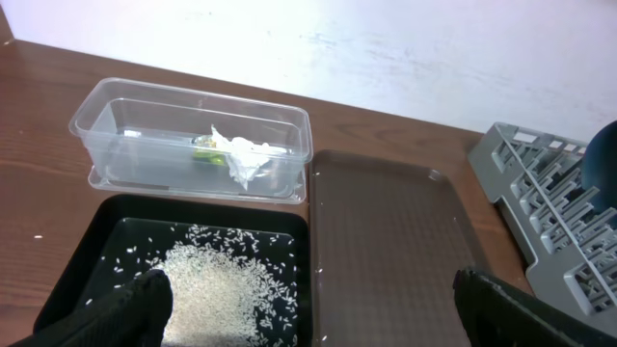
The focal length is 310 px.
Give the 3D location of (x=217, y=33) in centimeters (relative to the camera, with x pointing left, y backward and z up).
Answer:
(19.7, -65.8, 29.8)

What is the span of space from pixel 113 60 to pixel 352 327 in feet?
2.382

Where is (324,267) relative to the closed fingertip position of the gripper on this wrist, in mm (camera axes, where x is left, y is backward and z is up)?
(-21, -357, -101)

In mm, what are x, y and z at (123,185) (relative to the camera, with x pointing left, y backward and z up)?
(278, -463, -17)

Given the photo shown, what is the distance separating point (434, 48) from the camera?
68.9 centimetres

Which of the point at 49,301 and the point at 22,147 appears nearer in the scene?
the point at 49,301

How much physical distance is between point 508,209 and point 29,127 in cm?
85.8

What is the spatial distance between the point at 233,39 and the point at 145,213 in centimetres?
42.1

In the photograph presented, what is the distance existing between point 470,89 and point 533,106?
187mm

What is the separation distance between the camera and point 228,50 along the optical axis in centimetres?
68.2

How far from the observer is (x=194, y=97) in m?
0.509

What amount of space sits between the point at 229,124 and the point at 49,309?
345mm

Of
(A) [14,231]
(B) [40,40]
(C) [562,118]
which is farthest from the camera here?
(C) [562,118]

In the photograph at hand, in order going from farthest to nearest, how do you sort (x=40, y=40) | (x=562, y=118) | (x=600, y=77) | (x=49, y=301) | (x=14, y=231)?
(x=562, y=118) → (x=600, y=77) → (x=40, y=40) → (x=14, y=231) → (x=49, y=301)

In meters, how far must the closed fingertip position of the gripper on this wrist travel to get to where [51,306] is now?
0.347

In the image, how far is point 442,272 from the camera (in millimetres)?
494

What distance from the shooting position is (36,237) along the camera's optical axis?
1.273ft

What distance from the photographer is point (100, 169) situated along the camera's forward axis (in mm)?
444

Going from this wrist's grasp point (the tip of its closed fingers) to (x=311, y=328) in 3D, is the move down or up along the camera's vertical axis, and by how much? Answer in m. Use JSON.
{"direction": "down", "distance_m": 0.144}

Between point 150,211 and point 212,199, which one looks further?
point 212,199

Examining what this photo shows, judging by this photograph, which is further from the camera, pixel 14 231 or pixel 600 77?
pixel 600 77

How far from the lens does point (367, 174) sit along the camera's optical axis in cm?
61.6

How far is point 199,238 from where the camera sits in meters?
0.436

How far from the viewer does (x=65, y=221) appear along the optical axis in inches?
16.19

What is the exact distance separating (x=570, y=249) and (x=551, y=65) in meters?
0.477

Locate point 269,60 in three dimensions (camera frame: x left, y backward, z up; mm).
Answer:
(92, -700, 255)

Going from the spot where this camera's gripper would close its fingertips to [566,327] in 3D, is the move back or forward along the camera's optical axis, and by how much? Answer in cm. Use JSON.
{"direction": "back", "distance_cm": 3.6}
